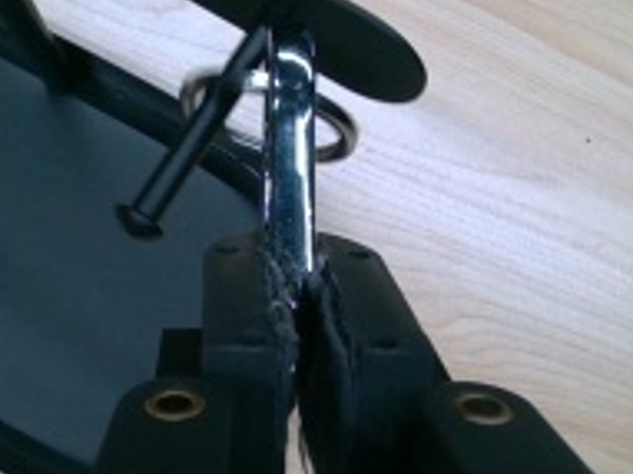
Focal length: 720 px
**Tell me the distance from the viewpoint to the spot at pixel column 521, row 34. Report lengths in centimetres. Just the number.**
33.1

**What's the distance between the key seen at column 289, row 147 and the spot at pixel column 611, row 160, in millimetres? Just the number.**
268

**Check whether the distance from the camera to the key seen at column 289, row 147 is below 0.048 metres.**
no

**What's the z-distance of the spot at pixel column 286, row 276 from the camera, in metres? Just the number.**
0.094

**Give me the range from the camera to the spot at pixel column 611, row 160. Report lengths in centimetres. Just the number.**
32.6

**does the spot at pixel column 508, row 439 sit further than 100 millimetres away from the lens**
no

